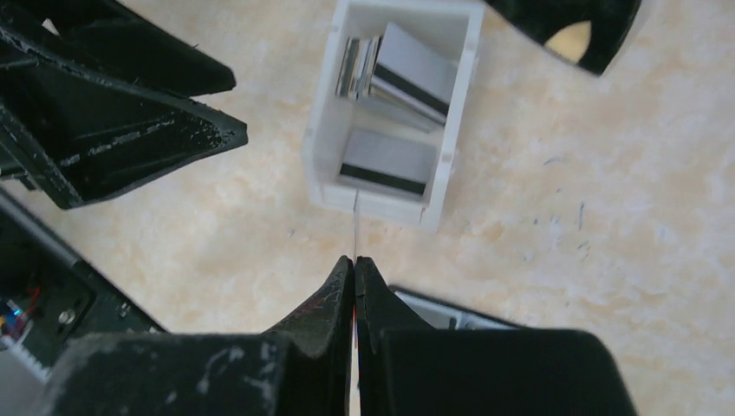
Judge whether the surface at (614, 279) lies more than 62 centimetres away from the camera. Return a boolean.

False

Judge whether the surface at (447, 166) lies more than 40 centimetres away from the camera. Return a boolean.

False

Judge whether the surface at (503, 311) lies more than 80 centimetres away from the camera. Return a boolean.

False

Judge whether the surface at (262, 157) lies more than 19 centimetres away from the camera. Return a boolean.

True

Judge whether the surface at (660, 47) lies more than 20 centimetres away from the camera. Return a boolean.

True

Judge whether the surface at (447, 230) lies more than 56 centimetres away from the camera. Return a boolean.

False

